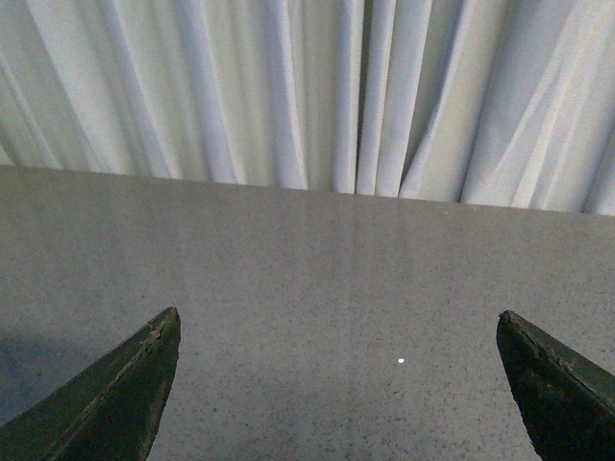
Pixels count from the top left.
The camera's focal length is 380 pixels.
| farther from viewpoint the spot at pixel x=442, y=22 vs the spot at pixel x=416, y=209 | The spot at pixel x=416, y=209 |
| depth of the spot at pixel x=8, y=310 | 18 inches |
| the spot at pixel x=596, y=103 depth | 20 inches |
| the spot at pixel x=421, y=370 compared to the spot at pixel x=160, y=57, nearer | The spot at pixel x=421, y=370 |
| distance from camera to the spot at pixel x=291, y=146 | 26 inches |
